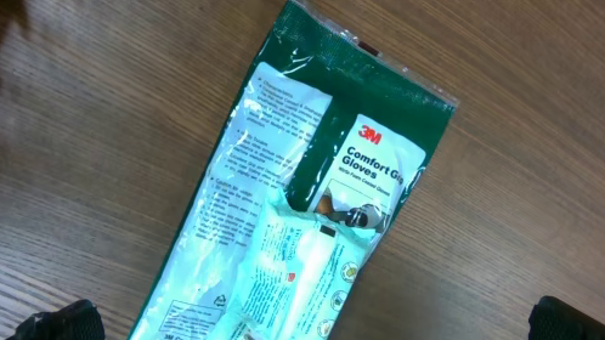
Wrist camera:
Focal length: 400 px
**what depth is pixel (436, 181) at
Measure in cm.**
About 29.2 cm.

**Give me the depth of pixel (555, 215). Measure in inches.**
About 12.5 in.

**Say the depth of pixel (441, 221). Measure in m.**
About 0.296 m.

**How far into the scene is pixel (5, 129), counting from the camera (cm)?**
About 23.6 cm.

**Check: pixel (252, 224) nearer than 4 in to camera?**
No.

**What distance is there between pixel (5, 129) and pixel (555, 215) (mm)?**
About 397 mm.

